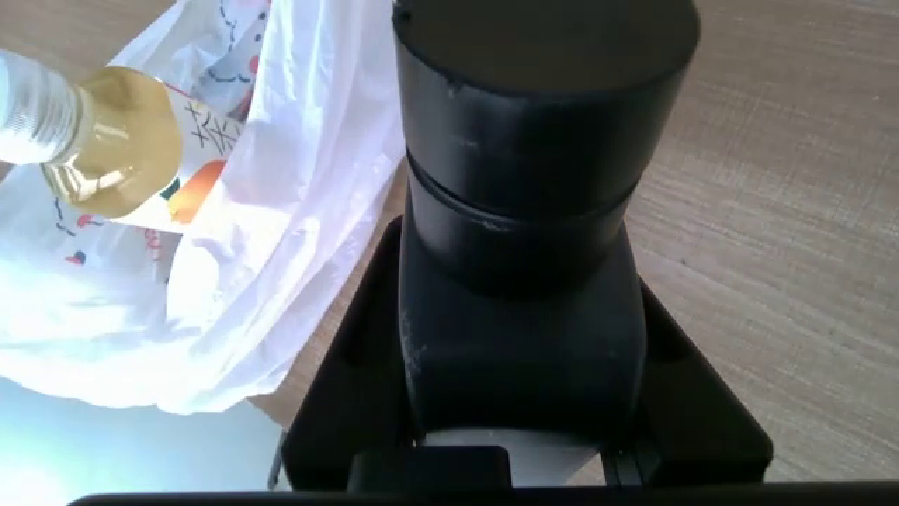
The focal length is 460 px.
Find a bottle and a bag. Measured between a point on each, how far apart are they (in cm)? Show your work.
Bottle: pixel (129, 145), depth: about 18.7 cm
Bag: pixel (179, 331), depth: about 19.7 cm
Gap in the image plane: about 7.9 cm
Depth gap = 19.7 - 18.7 = 1.0 cm
Straight-line distance = sqrt(gap in the image plane^2 + depth gap^2) = sqrt(7.9^2 + 1.0^2) = 8.0 cm
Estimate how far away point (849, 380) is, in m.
0.211
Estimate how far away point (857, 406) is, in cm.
20.9
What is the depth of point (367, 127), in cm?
22.7
